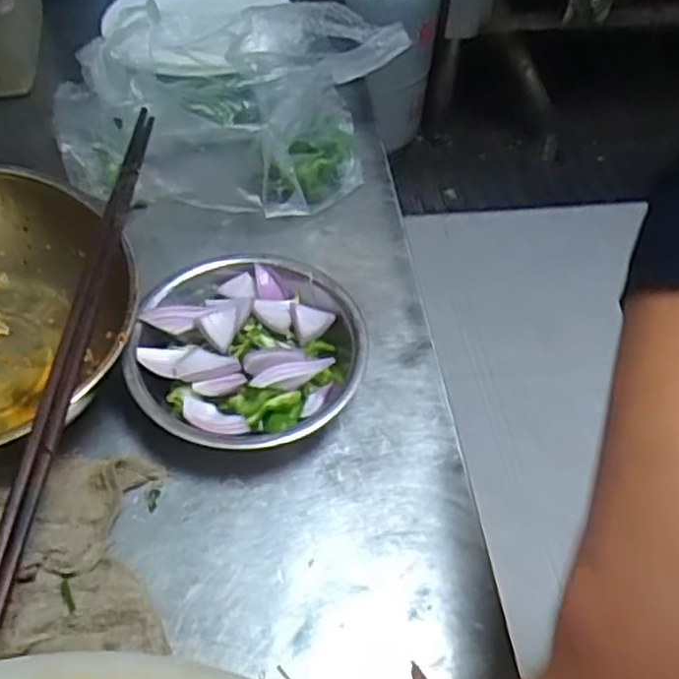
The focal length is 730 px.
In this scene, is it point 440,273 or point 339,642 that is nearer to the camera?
point 339,642

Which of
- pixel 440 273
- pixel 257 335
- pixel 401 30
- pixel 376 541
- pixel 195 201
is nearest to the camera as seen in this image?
pixel 376 541

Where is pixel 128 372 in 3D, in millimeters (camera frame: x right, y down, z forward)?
(-147, 23, 508)

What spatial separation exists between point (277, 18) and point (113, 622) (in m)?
0.551

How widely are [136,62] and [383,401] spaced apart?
1.410 feet

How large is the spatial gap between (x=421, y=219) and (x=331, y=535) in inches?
57.84

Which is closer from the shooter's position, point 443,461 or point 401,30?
point 443,461

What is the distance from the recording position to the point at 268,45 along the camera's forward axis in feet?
2.239

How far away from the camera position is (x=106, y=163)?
0.629 metres

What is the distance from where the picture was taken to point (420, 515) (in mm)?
498

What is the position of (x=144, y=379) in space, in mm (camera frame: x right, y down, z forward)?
(-136, 28, 508)

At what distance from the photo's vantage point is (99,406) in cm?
53.1

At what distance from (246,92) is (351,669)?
1.634 ft

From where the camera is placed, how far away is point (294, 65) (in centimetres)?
68.2

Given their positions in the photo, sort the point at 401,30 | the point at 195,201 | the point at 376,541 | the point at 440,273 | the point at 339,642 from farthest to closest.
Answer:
the point at 440,273
the point at 401,30
the point at 195,201
the point at 376,541
the point at 339,642

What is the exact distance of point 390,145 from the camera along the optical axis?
1.869 m

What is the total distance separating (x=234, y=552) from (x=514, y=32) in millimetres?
1677

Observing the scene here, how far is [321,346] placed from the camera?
21.53 inches

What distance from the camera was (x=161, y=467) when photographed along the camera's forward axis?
1.668 ft

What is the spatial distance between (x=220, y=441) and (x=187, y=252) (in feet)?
0.793

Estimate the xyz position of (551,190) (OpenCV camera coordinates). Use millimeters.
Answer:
(604, -425, 2107)

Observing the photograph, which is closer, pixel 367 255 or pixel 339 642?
pixel 339 642

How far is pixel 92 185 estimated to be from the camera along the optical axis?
25.12 inches
